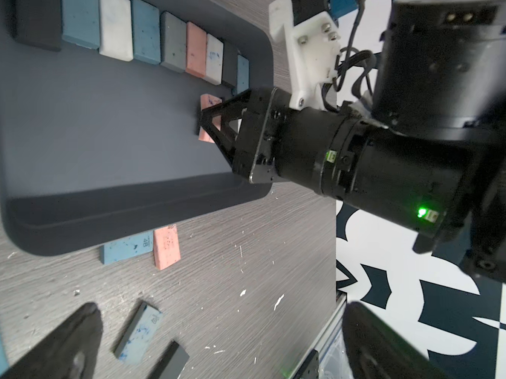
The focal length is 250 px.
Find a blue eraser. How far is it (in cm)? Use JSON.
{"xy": [81, 12], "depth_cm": 17.9}
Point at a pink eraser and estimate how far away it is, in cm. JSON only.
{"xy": [196, 38], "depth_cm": 25.9}
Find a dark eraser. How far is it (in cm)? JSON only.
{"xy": [38, 9], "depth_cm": 16.1}
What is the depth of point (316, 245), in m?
0.552
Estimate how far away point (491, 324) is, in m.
0.512
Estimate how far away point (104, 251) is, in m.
0.200
